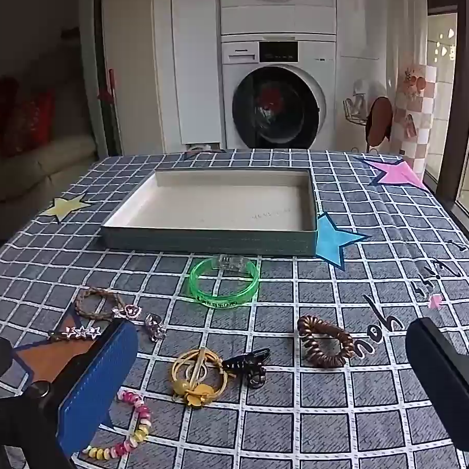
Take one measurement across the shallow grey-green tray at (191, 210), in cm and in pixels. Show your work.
True size ≈ 30.3 cm
Edge pixels: (116, 208), (315, 212)
Size in the image = √((315 − 116)² + (212 − 208)²) = 199 px
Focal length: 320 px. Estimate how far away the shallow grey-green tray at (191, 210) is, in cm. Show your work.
Distance = focal length × true size ÷ size in the image = 320 × 30.3 ÷ 199 = 48.7 cm
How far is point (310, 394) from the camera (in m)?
0.230
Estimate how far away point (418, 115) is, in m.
1.109
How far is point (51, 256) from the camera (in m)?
0.389
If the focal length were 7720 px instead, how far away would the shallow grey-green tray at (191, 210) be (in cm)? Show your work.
Distance = focal length × true size ÷ size in the image = 7720 × 30.3 ÷ 199 = 1175.5 cm
